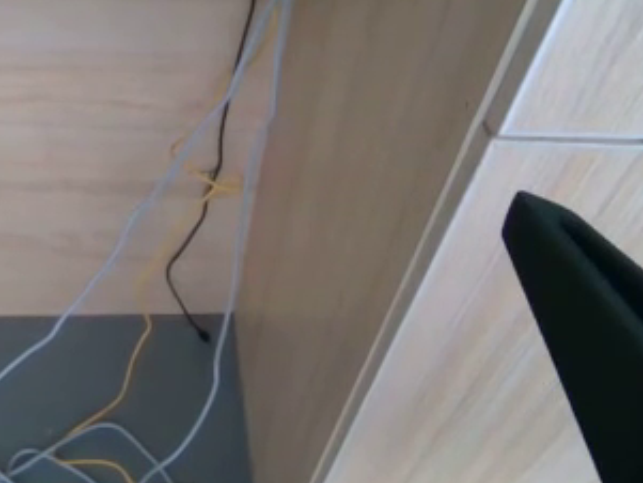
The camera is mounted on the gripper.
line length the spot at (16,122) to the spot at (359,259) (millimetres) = 561
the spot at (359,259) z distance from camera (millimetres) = 620
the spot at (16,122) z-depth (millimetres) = 917
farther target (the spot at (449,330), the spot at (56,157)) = spot at (56,157)
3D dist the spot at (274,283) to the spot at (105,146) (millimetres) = 306
